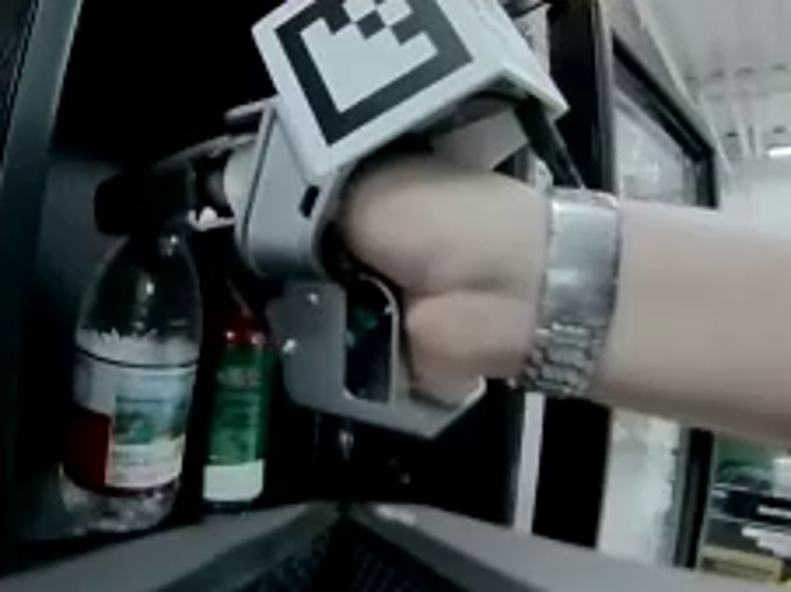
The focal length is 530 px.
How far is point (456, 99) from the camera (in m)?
0.15
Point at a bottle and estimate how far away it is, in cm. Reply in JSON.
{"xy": [138, 369], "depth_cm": 24.2}
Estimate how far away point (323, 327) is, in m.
0.18
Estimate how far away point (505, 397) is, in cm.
35.7
